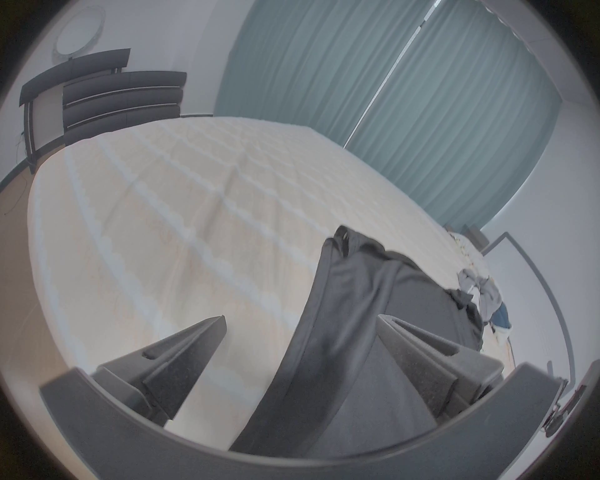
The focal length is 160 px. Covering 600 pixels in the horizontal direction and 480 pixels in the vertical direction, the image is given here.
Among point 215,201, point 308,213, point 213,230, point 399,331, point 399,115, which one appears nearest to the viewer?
point 399,331

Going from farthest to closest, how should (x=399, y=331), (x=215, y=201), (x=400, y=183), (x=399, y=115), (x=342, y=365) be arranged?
(x=400, y=183)
(x=399, y=115)
(x=215, y=201)
(x=342, y=365)
(x=399, y=331)

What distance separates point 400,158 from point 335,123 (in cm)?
66.7

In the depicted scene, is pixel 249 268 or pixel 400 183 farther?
pixel 400 183

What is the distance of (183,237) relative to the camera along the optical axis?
0.483 ft

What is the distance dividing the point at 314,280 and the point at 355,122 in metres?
1.546

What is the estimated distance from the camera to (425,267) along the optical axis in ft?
1.186

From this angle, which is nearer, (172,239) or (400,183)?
(172,239)

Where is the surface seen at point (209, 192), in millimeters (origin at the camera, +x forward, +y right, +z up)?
(203, -126, 66)

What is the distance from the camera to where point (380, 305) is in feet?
0.633

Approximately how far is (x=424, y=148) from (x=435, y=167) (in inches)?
7.58

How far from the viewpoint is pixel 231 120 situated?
477 mm

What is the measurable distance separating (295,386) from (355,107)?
168.8 centimetres

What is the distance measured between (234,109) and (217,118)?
1.582 meters

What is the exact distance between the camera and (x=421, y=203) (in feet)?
4.398

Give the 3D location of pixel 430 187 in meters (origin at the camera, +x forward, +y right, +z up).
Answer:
(1.224, 1.228, 0.495)

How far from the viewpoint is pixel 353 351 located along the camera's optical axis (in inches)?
5.47

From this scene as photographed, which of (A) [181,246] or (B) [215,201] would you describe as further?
(B) [215,201]

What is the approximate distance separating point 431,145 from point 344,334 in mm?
1674

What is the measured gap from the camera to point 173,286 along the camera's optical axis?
4.52 inches

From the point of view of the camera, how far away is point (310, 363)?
0.119m

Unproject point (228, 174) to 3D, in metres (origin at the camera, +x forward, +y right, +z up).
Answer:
(0.247, -0.119, 0.109)

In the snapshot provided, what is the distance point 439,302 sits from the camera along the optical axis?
0.282 metres
